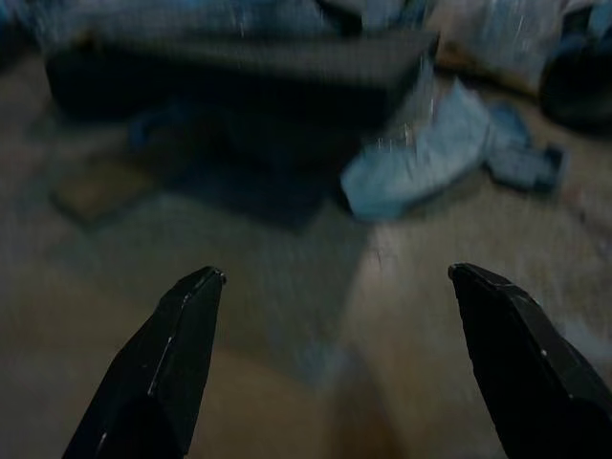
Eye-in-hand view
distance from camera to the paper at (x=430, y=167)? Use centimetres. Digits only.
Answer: 21.2
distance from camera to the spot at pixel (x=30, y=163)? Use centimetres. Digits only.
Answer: 23.6
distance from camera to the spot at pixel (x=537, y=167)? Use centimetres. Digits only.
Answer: 23.5
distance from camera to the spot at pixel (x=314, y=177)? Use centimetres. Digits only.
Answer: 22.4
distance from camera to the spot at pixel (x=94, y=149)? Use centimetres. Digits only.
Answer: 24.5
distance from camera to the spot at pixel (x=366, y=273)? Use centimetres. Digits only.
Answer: 17.3
